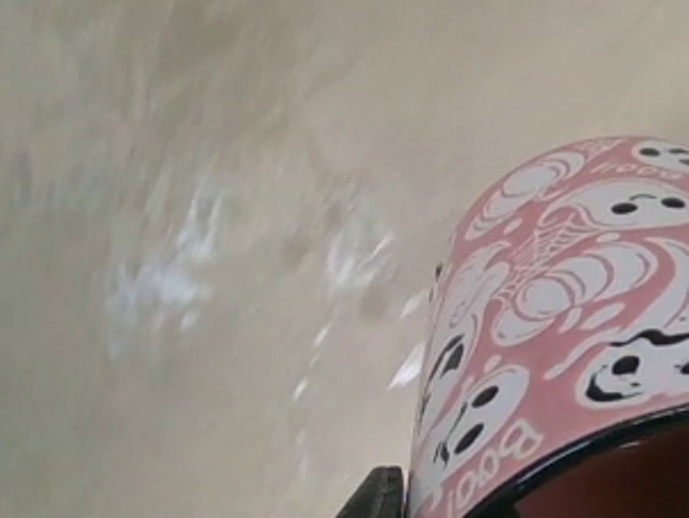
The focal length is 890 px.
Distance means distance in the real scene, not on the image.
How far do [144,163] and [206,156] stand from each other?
0.085ft

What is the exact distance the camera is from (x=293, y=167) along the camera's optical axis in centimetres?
35.6

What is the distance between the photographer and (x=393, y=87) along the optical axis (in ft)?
1.137

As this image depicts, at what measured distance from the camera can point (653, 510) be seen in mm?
162

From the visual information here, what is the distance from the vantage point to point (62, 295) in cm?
38.0

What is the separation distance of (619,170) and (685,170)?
12 mm

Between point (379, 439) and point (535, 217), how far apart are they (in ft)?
0.655

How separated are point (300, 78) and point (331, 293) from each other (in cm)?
8.4

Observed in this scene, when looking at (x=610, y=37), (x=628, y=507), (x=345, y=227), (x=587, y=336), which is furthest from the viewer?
(x=345, y=227)

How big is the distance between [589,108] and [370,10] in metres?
0.092

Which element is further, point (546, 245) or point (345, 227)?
point (345, 227)

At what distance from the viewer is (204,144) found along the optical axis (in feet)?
1.204

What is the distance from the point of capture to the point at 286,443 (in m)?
0.350

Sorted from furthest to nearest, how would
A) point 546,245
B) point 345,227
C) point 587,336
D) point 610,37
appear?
1. point 345,227
2. point 610,37
3. point 546,245
4. point 587,336

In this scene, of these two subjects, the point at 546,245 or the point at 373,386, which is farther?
the point at 373,386

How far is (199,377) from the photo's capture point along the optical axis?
14.25 inches

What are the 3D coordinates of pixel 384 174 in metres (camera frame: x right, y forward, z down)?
(0.016, 0.345, -0.032)

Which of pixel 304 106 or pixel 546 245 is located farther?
pixel 304 106

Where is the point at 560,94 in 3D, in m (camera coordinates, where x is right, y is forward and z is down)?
(0.080, 0.328, -0.061)

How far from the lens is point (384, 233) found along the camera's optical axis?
0.344 meters

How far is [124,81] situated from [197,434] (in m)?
0.144

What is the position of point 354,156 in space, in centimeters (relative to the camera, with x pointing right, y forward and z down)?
(0.5, 34.9, -3.9)

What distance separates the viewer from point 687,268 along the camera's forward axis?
118 millimetres
